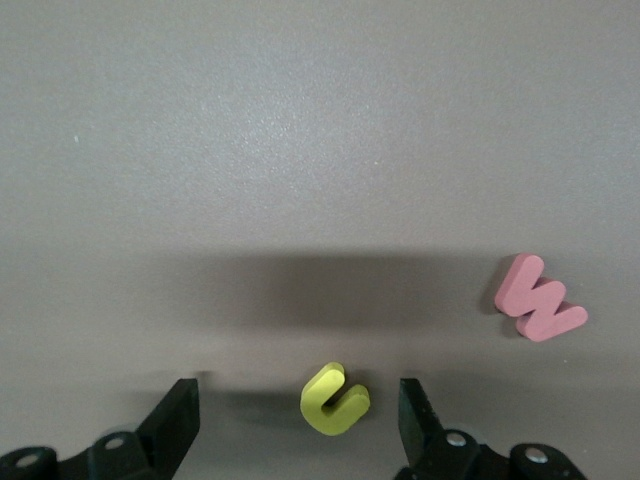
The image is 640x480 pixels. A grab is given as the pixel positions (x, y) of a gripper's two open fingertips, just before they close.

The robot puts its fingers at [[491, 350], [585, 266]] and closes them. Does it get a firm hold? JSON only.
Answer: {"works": true}

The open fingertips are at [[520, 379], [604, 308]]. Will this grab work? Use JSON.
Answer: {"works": false, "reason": "slips"}

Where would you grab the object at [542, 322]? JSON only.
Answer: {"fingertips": [[488, 339], [574, 262]]}

